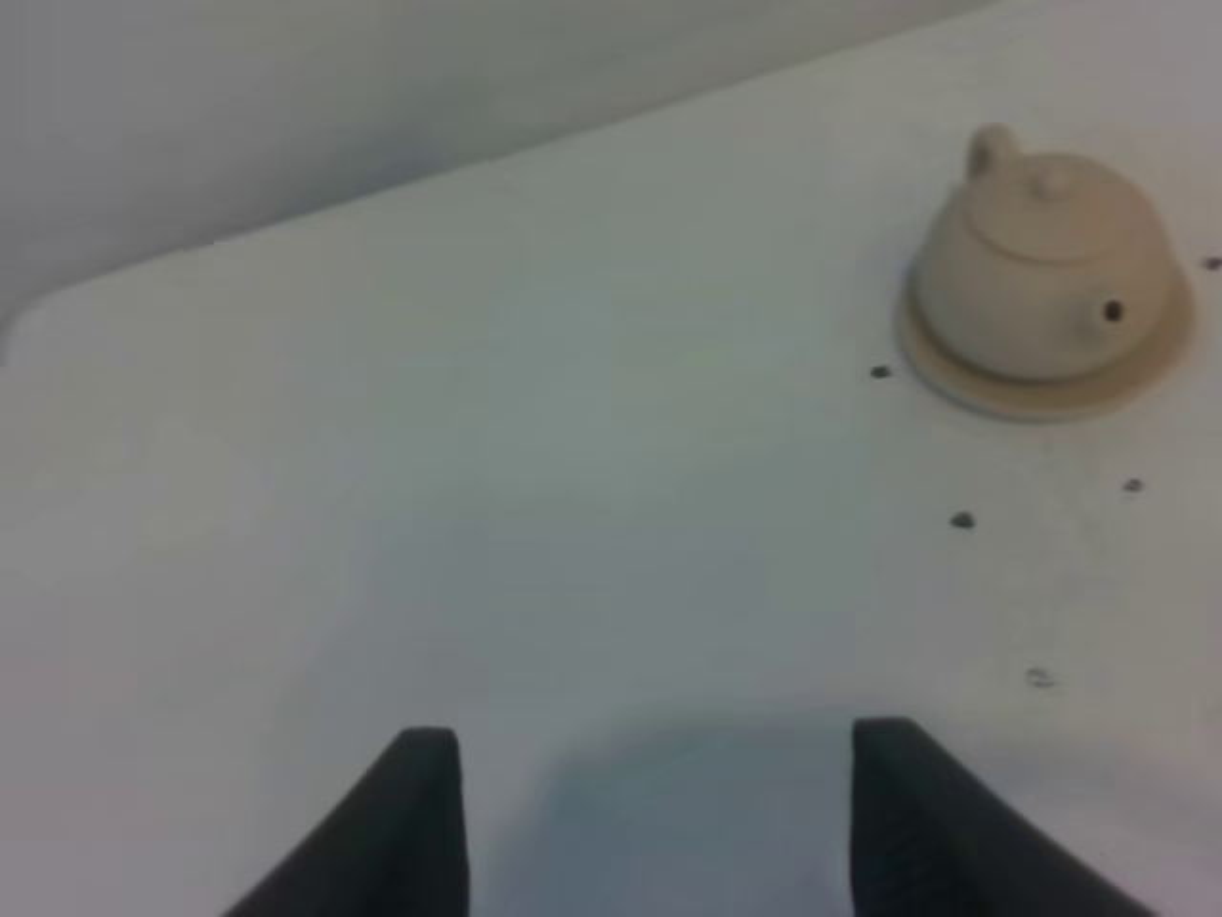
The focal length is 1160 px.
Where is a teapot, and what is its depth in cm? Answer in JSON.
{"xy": [1051, 287], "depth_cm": 39.0}
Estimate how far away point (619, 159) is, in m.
0.583
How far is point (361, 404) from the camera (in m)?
0.509
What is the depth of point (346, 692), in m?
0.415
